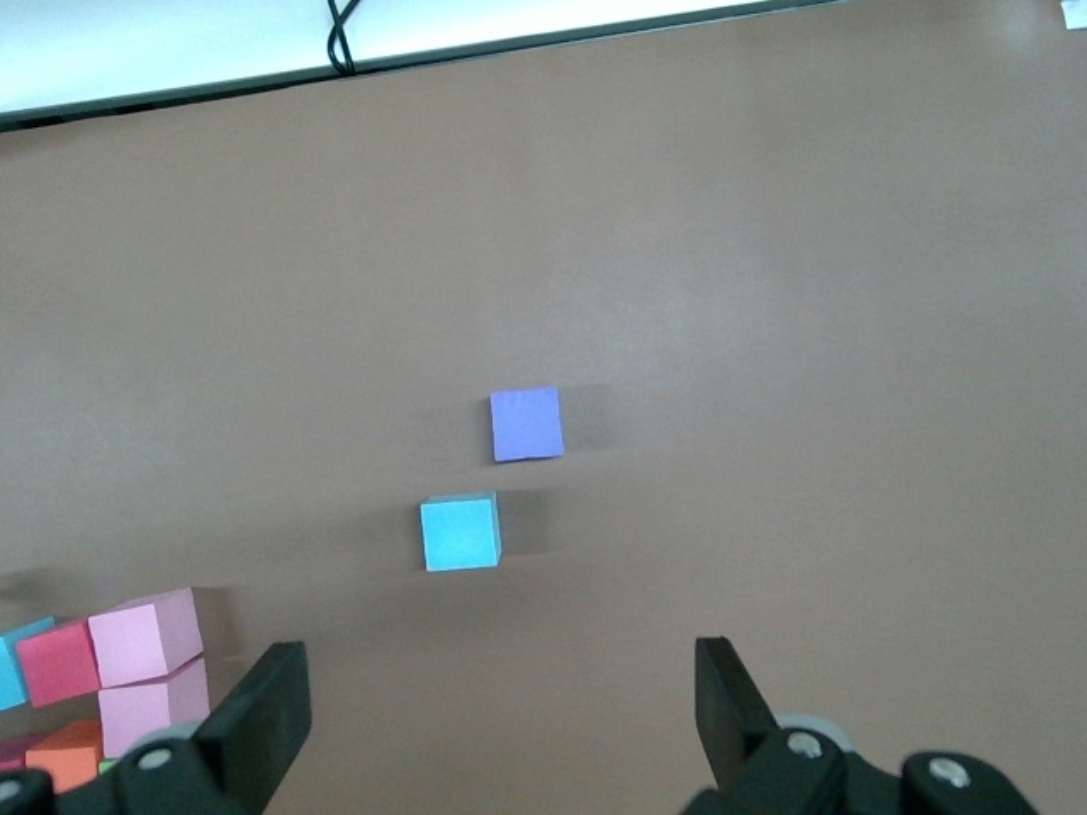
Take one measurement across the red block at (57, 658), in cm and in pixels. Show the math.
True size ≈ 5.9 cm
Edges: (50, 631), (68, 697)
Size in pixels = √((68 - 50)² + (697 - 631)²) = 68 px
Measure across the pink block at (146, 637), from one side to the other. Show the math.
True size ≈ 6.9 cm
Edges: (139, 600), (155, 678)
Size in pixels = √((155 - 139)² + (678 - 600)²) = 80 px
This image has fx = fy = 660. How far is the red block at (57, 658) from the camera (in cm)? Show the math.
Distance = focal length × true size / size in pixels = 660 × 5.9 / 68 = 57.3 cm
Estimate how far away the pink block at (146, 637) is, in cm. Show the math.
Distance = focal length × true size / size in pixels = 660 × 6.9 / 80 = 56.9 cm
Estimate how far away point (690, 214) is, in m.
0.62
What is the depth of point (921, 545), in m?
0.62
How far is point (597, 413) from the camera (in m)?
0.62
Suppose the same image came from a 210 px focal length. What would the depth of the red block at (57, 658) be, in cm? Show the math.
Distance = focal length × true size / size in pixels = 210 × 5.9 / 68 = 18.2 cm
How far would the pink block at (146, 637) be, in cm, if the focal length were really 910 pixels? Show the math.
Distance = focal length × true size / size in pixels = 910 × 6.9 / 80 = 78.5 cm
